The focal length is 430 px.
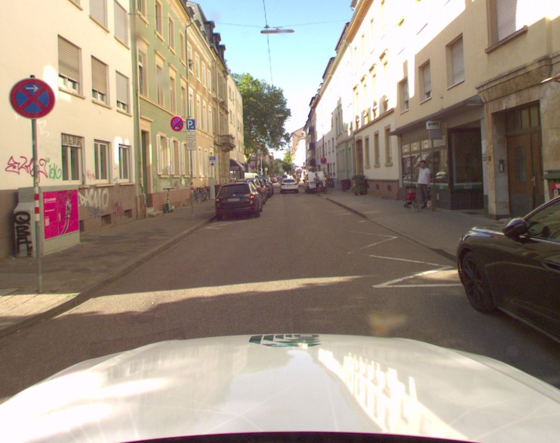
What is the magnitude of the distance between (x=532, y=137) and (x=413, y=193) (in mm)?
6678

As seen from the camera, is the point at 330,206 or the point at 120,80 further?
the point at 330,206

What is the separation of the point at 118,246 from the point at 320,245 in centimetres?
490

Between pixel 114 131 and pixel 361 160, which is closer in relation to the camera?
pixel 114 131

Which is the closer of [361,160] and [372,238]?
[372,238]

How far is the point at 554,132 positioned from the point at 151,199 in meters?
15.4

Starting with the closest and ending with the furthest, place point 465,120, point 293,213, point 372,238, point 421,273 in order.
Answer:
1. point 421,273
2. point 372,238
3. point 465,120
4. point 293,213

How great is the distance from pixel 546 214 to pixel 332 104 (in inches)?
1738

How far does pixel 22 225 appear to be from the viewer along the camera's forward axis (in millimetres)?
9016

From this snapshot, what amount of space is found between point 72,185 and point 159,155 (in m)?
9.70

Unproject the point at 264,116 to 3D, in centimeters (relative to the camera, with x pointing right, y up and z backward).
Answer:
(-286, 1943, -7775)

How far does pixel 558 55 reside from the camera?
27.6 feet

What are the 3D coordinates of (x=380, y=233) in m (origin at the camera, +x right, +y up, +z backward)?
(2.65, -0.30, -11.44)

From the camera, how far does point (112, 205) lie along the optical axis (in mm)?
14610

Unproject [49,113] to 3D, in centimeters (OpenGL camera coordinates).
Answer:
(-340, 158, -615)

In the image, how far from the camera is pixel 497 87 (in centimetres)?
1077

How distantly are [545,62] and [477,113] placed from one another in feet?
11.8

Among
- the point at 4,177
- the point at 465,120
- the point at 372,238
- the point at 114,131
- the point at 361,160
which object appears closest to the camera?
the point at 4,177

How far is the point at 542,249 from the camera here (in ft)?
11.6

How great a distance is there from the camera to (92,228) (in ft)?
43.1

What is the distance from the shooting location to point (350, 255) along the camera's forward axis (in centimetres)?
845

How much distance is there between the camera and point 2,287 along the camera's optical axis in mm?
6532

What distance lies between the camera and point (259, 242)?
1037cm
